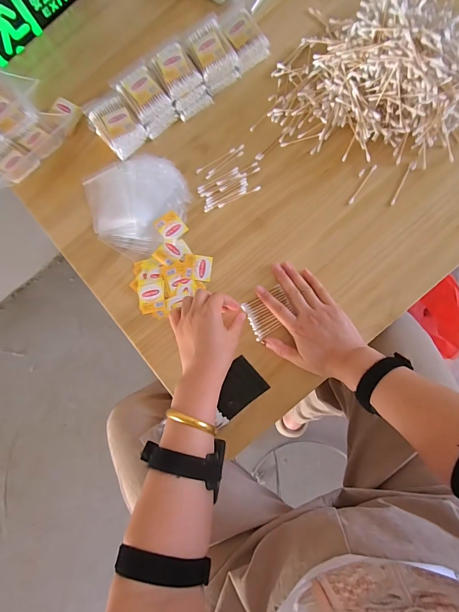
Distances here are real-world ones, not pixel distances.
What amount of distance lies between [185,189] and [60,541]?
109.0 centimetres

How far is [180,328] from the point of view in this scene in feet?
1.42

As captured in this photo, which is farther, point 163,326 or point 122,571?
point 163,326

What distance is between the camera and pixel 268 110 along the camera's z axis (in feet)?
1.65

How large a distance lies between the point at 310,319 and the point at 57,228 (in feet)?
1.44

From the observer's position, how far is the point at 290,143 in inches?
19.57

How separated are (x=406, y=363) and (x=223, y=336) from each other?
219 mm

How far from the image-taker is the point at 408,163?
0.47 m

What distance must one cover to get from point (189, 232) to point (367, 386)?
334 millimetres

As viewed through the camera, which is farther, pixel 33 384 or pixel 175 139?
pixel 33 384

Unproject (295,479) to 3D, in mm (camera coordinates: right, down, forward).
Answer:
(190, 497, 909)

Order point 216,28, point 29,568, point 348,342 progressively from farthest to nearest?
1. point 29,568
2. point 216,28
3. point 348,342

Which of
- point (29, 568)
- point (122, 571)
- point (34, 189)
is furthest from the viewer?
point (29, 568)

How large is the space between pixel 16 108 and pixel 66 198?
0.14m

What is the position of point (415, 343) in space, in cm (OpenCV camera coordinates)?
(27.6, 5.5, 46.9)

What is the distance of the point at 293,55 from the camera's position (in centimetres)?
50.9

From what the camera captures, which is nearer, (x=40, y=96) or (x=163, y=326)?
(x=163, y=326)

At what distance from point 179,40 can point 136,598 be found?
27.18 inches

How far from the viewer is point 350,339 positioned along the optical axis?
432 millimetres

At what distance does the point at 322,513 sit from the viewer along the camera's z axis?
37.7 cm

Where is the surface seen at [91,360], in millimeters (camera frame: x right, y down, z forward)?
(-442, 174, 1019)

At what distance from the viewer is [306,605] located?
25.1cm

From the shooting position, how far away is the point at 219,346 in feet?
1.33
